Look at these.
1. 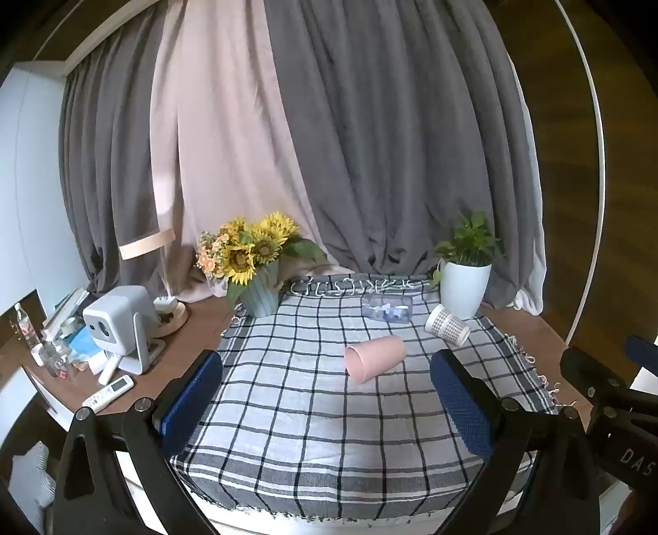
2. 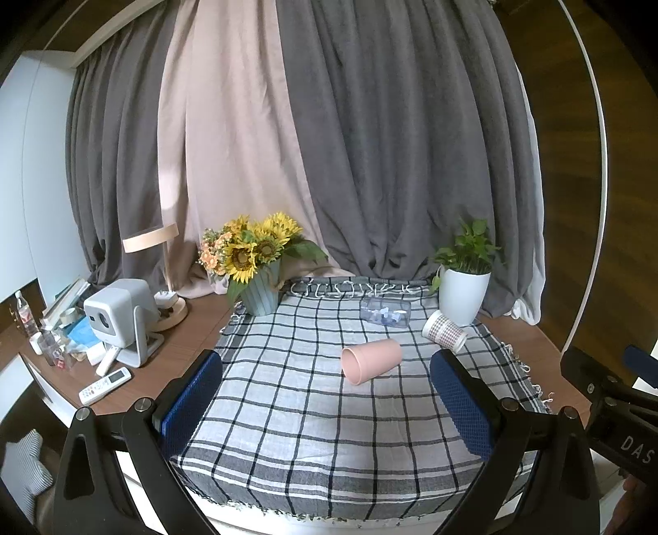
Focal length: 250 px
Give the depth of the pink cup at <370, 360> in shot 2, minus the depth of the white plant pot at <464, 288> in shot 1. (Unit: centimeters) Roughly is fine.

-12

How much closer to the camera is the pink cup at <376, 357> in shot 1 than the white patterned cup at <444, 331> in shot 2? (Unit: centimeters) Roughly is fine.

8

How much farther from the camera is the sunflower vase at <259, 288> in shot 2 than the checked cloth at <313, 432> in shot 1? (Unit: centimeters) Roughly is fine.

30

